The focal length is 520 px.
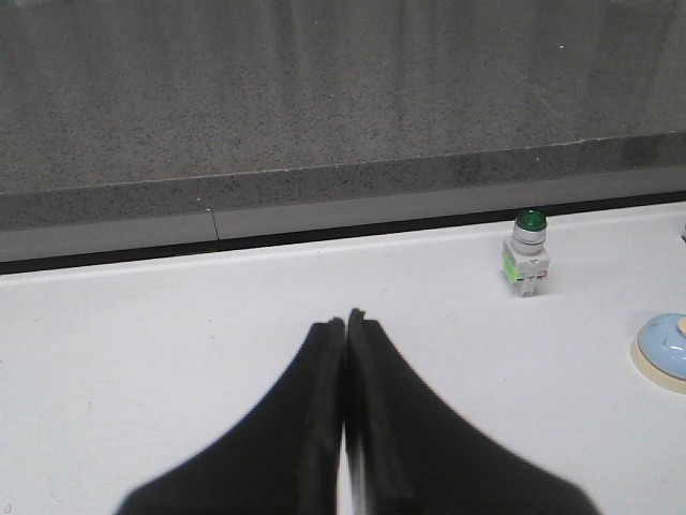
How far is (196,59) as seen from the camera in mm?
735

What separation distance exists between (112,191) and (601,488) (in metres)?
0.46

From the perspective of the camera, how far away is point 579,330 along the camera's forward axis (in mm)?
457

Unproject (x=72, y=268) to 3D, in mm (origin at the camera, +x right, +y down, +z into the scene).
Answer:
(-278, 36, 543)

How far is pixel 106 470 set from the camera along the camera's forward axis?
0.38m

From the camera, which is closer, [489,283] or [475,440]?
[475,440]

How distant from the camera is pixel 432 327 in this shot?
468mm

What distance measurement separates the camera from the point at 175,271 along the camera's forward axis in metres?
0.54

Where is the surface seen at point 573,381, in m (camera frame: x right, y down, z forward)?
(0.182, 0.116, 0.418)

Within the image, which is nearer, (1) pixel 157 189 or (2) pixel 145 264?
(1) pixel 157 189

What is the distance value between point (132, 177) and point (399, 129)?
0.27m

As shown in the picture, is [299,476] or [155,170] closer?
[299,476]

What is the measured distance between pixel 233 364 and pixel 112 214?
0.19 meters

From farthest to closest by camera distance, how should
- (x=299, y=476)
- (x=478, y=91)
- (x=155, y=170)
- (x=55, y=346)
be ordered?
(x=478, y=91), (x=155, y=170), (x=55, y=346), (x=299, y=476)

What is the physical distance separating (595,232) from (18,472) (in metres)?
0.56

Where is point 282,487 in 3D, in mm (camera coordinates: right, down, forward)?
(-7, 29, 60)

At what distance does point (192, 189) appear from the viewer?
1.643 feet

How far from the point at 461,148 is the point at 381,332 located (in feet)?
1.42

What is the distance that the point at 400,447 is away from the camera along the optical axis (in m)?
0.07

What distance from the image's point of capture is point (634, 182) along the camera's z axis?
1.923 ft

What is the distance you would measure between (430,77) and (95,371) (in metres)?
0.49

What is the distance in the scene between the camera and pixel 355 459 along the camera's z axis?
9.5 centimetres

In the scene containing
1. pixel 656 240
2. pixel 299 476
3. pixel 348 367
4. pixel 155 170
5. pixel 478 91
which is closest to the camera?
pixel 299 476
